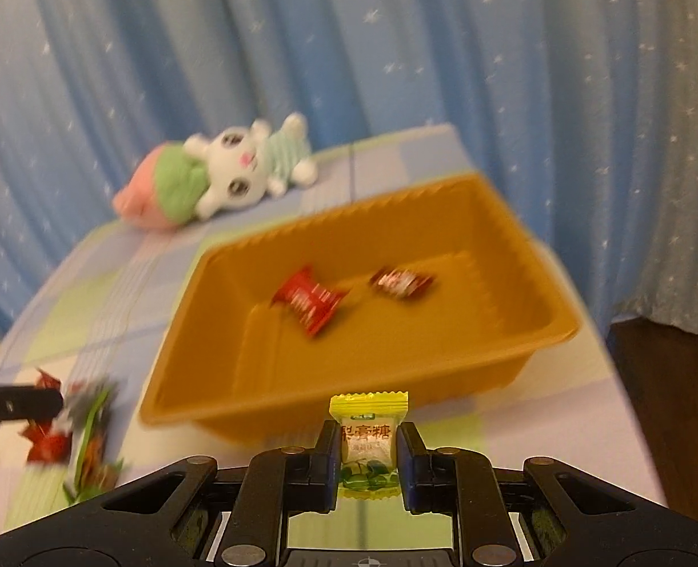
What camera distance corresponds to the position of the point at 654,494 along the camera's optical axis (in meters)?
0.170

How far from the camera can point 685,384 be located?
918 millimetres

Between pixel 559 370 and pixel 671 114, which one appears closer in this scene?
pixel 559 370

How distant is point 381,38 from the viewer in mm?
672

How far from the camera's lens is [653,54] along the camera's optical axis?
0.655 metres

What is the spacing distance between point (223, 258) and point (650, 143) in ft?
3.208

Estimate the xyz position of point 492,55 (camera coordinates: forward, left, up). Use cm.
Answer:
(72.7, -27.3, 45.9)

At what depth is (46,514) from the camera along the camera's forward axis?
0.902ft

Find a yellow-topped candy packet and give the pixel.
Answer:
(370,443)

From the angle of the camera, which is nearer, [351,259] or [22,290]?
[351,259]

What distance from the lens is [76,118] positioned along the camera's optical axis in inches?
29.46

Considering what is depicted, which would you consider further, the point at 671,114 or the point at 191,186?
the point at 671,114

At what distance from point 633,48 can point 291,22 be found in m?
0.693

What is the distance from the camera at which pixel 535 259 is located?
10.08 inches

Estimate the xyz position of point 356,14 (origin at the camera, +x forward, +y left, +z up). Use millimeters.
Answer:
(654, -7, 481)

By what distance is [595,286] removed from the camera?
3.023 feet

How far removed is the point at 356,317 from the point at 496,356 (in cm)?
17.0

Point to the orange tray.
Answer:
(513, 335)

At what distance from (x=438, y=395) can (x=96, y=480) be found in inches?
10.91
